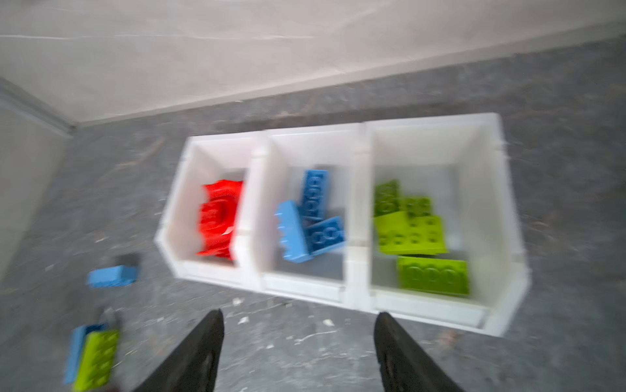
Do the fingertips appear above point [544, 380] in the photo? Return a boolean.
true

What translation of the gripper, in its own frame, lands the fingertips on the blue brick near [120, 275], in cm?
27.1cm left, 16.6cm down, 19.0cm forward

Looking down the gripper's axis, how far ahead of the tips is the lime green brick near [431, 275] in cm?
roughly 10.5cm

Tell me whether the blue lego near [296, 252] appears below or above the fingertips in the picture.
above

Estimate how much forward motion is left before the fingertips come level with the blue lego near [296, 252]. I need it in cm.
roughly 12.0cm

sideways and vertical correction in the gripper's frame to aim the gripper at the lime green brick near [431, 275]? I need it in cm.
13.9cm right, 8.4cm down

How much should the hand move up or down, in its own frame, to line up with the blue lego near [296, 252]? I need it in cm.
6.7cm down

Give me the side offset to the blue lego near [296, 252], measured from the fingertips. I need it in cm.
0.1cm left

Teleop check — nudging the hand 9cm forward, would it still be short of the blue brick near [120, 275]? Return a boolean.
true

